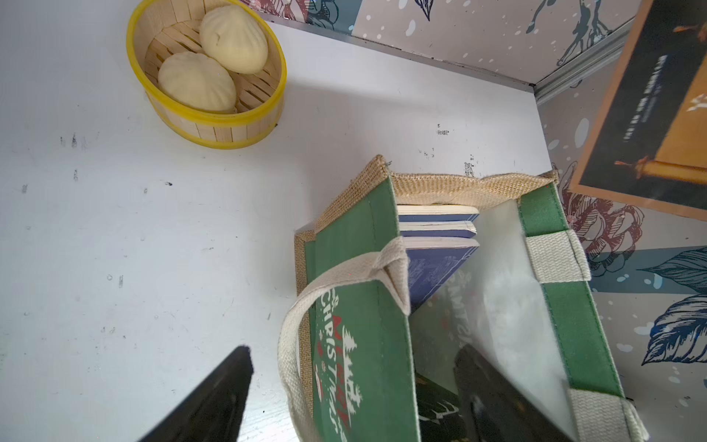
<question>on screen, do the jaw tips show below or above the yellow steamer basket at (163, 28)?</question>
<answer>Below.</answer>
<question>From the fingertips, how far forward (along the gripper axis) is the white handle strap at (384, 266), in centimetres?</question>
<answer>4.6 centimetres.</answer>
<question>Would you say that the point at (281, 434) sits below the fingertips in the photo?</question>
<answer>Yes.</answer>
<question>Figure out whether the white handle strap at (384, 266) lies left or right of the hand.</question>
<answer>Right.</answer>
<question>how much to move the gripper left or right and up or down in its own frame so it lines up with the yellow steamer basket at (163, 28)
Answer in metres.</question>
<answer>Left 0.231 metres, up 0.143 metres.</answer>
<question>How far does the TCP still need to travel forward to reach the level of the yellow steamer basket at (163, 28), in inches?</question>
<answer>12.0 inches.</answer>
